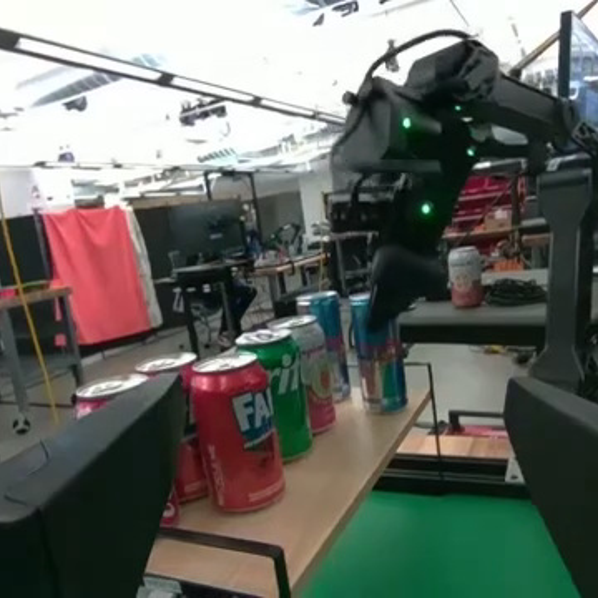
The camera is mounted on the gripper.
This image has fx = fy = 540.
The red can @ <231, 382> sits 323 mm from the gripper's fingertips.
